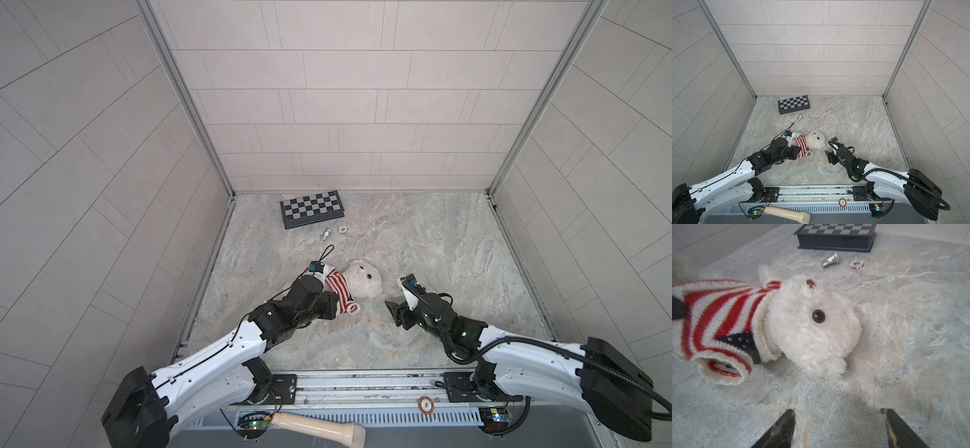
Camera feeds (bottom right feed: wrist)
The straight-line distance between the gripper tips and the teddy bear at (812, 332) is 8.5 centimetres.
